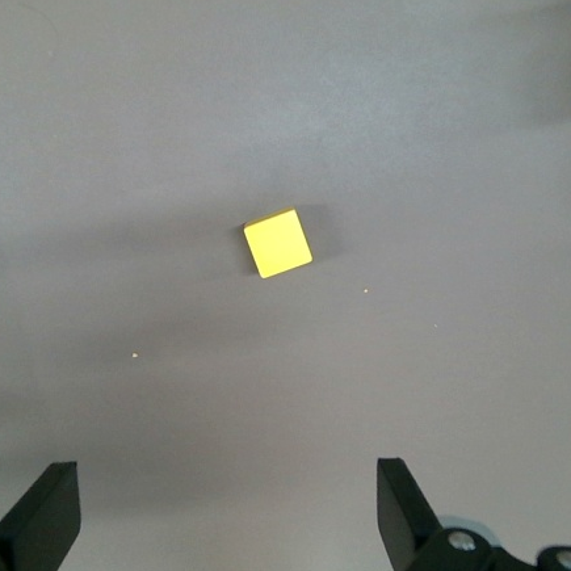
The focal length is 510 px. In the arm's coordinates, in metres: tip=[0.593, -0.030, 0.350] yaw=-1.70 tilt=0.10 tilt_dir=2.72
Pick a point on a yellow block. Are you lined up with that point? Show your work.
Yellow block: at (277, 242)
Going straight down, the gripper lands at: (257, 270)
Error right in the picture: about 0.020 m
Error up in the picture: about 0.034 m
Picture right, in the arm's axes = (cos(yaw), sin(yaw)) = (cos(-1.70), sin(-1.70)) = (-0.129, -0.992)
Picture up, in the arm's axes = (-sin(yaw), cos(yaw)) = (0.992, -0.129)
Move = error right * picture right + error up * picture up = 0.020 * (-0.129, -0.992) + 0.034 * (0.992, -0.129) = (0.031, -0.024) m
Goal = tip + move = (0.593, -0.030) + (0.031, -0.024) = (0.624, -0.054) m
Distance to move = sqrt(0.031^2 + (-0.024)^2) = 0.039 m
Lined up (within 0.02 m)? 0.039 >= 0.02, so no
